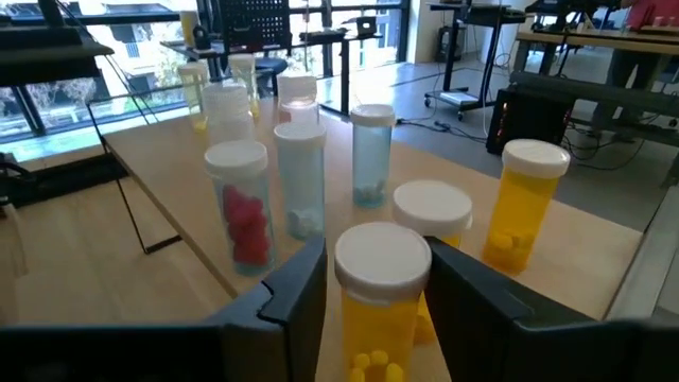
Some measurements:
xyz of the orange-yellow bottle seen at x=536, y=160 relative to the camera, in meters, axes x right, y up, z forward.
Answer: [0.079, 0.013, 0.142]
